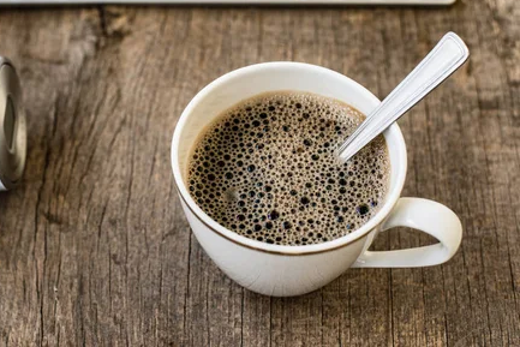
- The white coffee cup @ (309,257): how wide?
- 9.5 cm
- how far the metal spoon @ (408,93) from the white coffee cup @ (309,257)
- 7.8 cm
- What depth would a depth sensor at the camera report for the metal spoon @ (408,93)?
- 48.6 cm
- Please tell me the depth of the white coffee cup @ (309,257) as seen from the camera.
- 47.7 cm
